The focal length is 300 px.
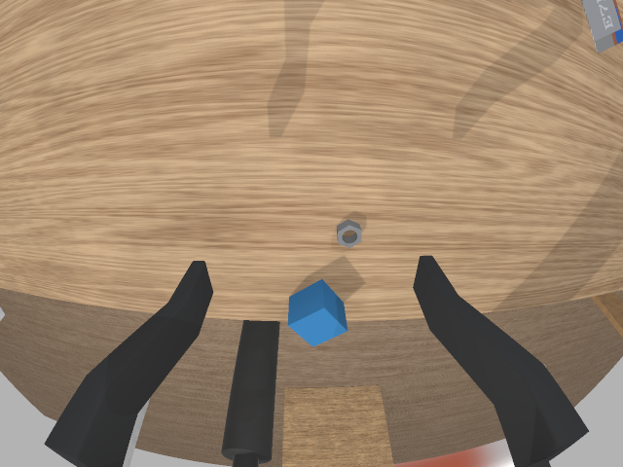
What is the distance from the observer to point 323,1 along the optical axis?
13.5 centimetres

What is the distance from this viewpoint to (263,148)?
0.592 ft

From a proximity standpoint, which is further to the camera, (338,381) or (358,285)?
(338,381)

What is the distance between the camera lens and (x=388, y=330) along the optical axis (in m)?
1.630

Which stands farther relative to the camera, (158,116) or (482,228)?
(482,228)

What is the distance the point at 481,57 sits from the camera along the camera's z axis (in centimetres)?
14.8

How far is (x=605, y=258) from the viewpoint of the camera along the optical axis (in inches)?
9.40

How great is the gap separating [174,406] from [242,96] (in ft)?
9.185

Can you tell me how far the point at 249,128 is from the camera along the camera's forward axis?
0.174 m

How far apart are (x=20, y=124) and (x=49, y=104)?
0.137ft

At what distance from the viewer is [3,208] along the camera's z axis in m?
0.190

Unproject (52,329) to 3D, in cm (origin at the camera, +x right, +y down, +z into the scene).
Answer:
(-204.1, 75.5, 169.3)

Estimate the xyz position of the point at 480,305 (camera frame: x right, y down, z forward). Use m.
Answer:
(0.164, 0.071, 0.259)

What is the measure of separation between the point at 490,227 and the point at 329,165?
138mm

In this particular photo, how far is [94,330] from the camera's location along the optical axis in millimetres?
1655

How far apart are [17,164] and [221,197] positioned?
0.657 ft

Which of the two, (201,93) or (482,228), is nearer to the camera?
(201,93)

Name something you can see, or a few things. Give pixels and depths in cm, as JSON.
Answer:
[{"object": "block", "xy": [316, 313], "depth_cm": 20.9}, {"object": "nut", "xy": [351, 238], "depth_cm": 21.1}]
